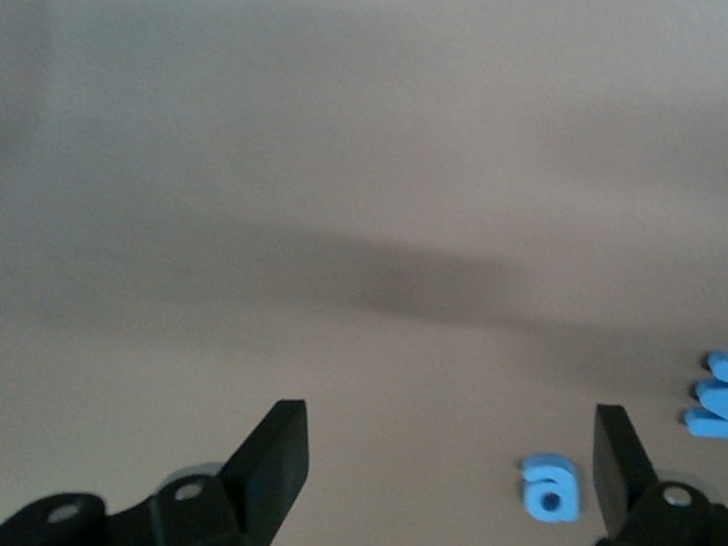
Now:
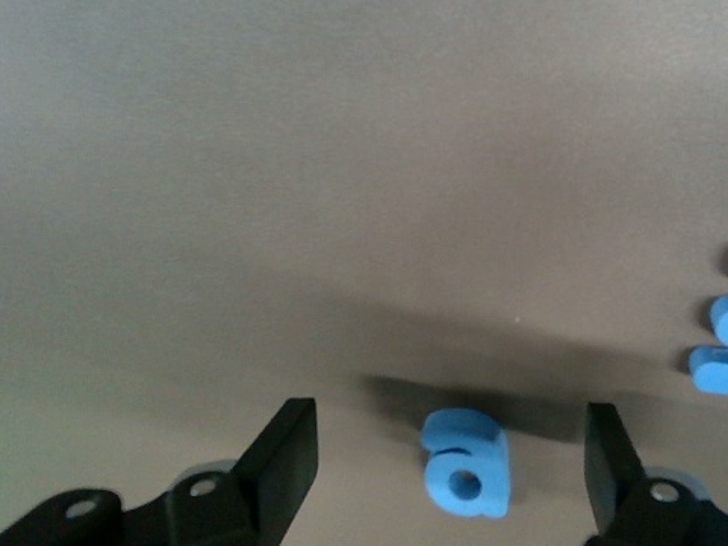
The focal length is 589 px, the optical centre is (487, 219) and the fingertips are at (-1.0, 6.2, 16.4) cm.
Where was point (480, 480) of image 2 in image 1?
[561, 499]
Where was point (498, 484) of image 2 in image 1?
[573, 501]
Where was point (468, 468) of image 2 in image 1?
[554, 491]
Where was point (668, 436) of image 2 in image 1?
[674, 461]
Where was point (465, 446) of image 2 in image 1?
[553, 478]
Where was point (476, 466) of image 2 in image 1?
[559, 490]
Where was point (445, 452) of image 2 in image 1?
[539, 482]
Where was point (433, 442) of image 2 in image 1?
[531, 476]
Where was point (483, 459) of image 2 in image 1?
[564, 485]
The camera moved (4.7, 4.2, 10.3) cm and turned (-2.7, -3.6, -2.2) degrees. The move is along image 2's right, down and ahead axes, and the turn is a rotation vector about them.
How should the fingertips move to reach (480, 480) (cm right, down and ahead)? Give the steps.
In image 1: (561, 499)
Lens distortion: small
With the camera's turn undone = (561, 499) rotated by (2.7, 3.6, 2.2) degrees = (587, 471)
Shift in x = 587 - 480 = 107 px
Pixels from centre = 587 - 487 = 100 px
Depth = (focal length * move right - pixels from centre * move ahead) / shift = (589 * 4.7 - 100 * 10.3) / 107 = (2768.3 - 1030) / 107 = 1738.3 / 107 = 16.2 cm
Right of the camera = (x - centre x) * depth / focal length = (480 - 487) * 16.2 / 589 = -0.2 cm
Down from the camera = (y - centre y) * depth / focal length = (480 - 219) * 16.2 / 589 = 7.2 cm
From the fingertips = (right, down, depth) - fingertips = (-0.2, 7.2, 16.2) - (-1.0, 6.2, 16.4) = (0.8, 1.0, -0.2) cm
Would the fingertips close on that exact spot? maybe
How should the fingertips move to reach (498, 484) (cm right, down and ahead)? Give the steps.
In image 1: (573, 501)
Lens distortion: small
With the camera's turn undone = (573, 501) rotated by (2.7, 3.6, 2.2) degrees = (599, 474)
Shift in x = 599 - 498 = 101 px
Pixels from centre = 599 - 487 = 112 px
Depth = (focal length * move right - pixels from centre * move ahead) / shift = (589 * 4.7 - 112 * 10.3) / 101 = (2768.3 - 1153.6) / 101 = 1614.7 / 101 = 16.0 cm
Right of the camera = (x - centre x) * depth / focal length = (498 - 487) * 16.0 / 589 = 0.3 cm
Down from the camera = (y - centre y) * depth / focal length = (484 - 219) * 16.0 / 589 = 7.2 cm
From the fingertips = (right, down, depth) - fingertips = (0.3, 7.2, 16.0) - (-1.0, 6.2, 16.4) = (1.3, 1.0, -0.4) cm
Would the fingertips close on that exact spot? maybe
